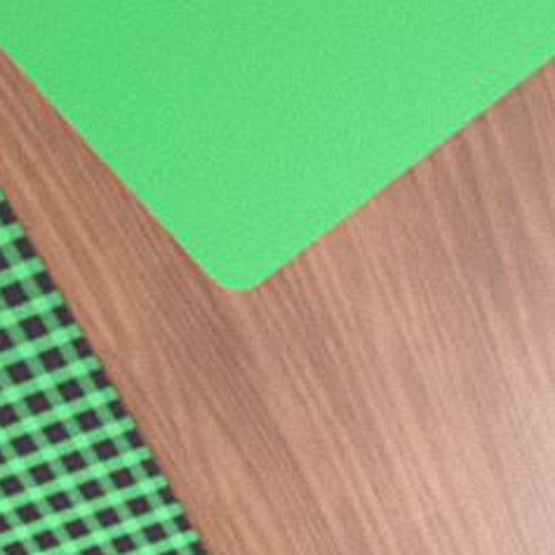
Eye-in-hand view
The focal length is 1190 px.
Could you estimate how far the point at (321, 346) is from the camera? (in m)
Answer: 0.362 m.
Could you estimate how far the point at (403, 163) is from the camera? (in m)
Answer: 0.338 m.
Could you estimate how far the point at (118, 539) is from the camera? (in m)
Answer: 1.125 m.
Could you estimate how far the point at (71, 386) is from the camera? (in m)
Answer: 1.068 m.
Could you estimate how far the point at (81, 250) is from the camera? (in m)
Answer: 0.354 m.
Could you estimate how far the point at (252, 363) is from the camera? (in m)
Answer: 0.365 m.
